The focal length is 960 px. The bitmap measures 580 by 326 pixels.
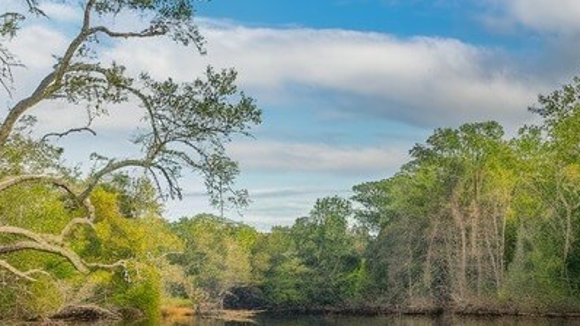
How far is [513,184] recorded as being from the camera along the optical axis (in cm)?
5964

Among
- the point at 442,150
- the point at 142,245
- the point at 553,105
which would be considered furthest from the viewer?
the point at 442,150

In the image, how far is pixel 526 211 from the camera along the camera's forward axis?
6132 cm

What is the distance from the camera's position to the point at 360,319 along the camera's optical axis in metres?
62.2

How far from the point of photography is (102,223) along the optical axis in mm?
52285

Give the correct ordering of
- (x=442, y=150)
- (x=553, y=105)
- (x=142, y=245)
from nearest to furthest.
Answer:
(x=553, y=105) → (x=142, y=245) → (x=442, y=150)

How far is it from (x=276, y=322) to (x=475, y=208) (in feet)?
47.0

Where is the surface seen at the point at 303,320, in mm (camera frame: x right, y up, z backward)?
(887, -10099, -60947)

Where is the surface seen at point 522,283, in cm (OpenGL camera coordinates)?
(1301, -673, -5347)

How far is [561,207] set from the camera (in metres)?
54.5

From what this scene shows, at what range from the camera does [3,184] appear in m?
18.7

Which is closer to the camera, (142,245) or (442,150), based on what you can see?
(142,245)

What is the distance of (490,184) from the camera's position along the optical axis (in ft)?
200

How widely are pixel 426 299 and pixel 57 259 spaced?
92.6ft

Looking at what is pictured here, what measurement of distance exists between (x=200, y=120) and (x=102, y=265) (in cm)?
365

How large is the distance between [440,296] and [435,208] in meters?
6.30

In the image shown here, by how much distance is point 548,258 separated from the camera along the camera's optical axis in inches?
2090

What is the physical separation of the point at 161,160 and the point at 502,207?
143 feet

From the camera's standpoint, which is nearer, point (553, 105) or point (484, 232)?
point (553, 105)

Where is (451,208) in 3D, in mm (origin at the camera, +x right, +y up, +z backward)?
(10410, -2989, -62193)

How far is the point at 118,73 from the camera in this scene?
20028mm

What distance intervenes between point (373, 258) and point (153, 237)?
20.4 metres

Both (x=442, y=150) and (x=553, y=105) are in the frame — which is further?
(x=442, y=150)
